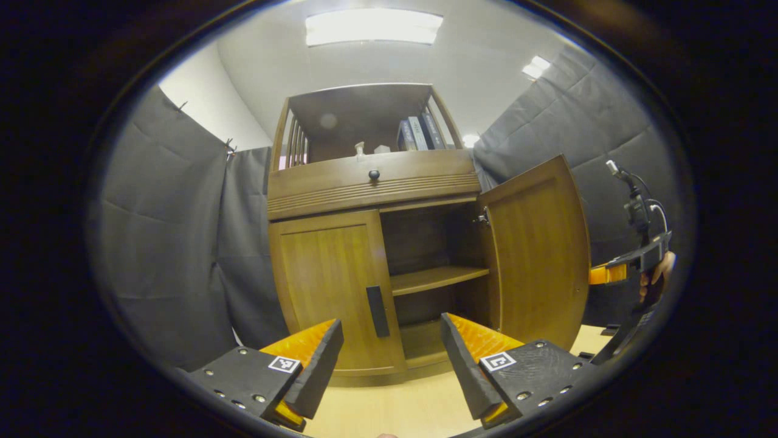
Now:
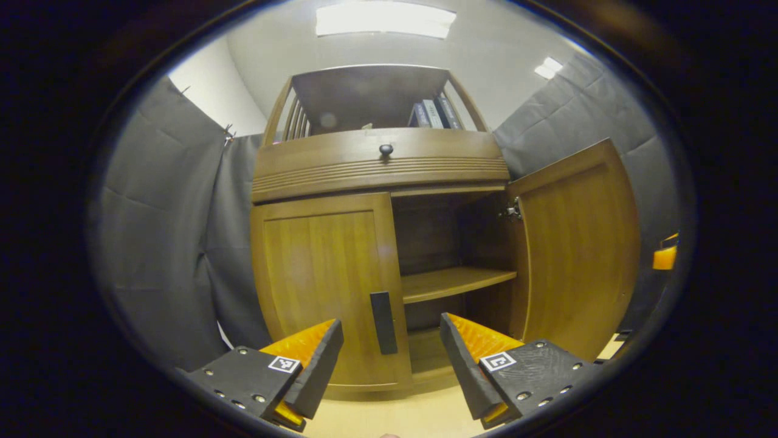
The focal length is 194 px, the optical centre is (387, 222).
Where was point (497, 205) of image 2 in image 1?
[471, 213]
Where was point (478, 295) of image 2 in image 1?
[461, 289]
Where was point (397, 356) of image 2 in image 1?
[391, 340]
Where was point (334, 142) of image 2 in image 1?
[332, 168]
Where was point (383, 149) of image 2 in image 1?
[371, 175]
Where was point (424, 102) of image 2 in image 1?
[409, 119]
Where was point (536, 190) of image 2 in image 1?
[500, 201]
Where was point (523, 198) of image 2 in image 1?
[490, 207]
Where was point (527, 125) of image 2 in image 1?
[511, 129]
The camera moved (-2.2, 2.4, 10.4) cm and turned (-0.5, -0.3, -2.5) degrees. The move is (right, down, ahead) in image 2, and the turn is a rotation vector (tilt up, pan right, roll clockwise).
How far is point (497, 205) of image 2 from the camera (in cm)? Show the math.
In image 1: (471, 213)
Lens distortion: too large to triangulate
Depth by eye ≈ 43.7 cm
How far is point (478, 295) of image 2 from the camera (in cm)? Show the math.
In image 1: (461, 289)
Lens distortion: too large to triangulate
Depth by eye ≈ 58.4 cm
